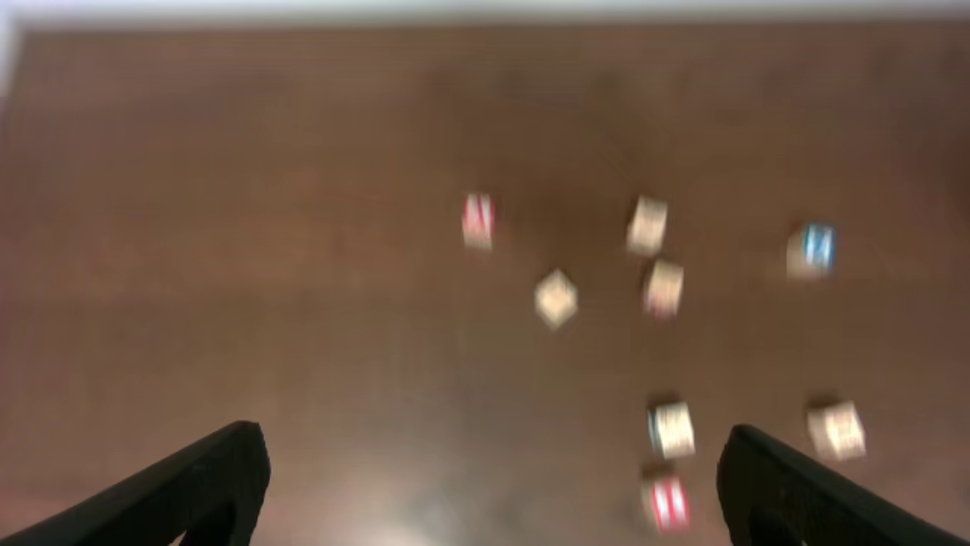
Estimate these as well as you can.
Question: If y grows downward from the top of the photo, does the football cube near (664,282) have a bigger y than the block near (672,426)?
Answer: no

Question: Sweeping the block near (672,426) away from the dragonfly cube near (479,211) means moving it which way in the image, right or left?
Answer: right

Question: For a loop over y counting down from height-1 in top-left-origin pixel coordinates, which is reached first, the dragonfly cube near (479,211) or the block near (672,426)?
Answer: the block

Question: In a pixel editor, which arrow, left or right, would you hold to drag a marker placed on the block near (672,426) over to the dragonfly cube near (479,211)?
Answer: left

